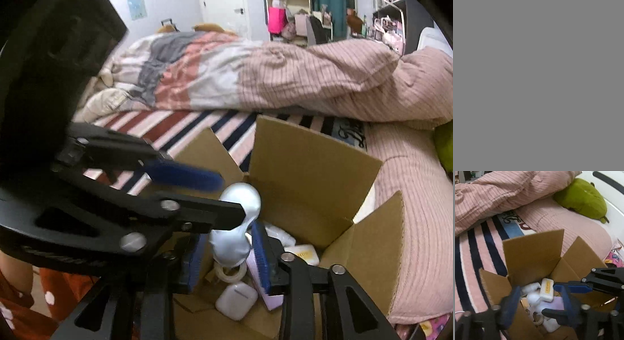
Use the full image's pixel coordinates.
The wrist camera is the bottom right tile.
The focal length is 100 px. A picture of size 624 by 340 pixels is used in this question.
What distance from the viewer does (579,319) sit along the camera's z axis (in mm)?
63

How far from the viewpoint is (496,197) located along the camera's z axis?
0.305m

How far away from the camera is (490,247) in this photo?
336 millimetres

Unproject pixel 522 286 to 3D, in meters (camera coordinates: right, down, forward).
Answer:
(-0.044, 0.080, 0.254)

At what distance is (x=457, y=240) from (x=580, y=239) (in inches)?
16.75

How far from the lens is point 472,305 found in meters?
0.200

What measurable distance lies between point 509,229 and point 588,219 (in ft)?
1.327

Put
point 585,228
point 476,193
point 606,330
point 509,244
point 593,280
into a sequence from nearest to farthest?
1. point 606,330
2. point 593,280
3. point 509,244
4. point 476,193
5. point 585,228

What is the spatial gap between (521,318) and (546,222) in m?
0.372

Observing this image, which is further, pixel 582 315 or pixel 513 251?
pixel 513 251

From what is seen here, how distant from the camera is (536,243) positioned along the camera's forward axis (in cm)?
18.3

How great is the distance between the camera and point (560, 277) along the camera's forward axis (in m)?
0.267

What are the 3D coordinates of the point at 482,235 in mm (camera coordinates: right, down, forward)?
(-229, -81, 361)

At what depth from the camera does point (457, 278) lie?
0.227 meters

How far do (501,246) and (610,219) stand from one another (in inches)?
24.63

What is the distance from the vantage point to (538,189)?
0.385 metres

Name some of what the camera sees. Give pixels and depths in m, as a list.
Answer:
- open cardboard box (534, 254): 0.194 m
- yellow label (547, 290): 0.241 m
- green plush (581, 197): 0.445 m
- pink ribbed duvet (491, 191): 0.297 m

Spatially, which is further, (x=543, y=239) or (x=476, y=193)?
(x=476, y=193)
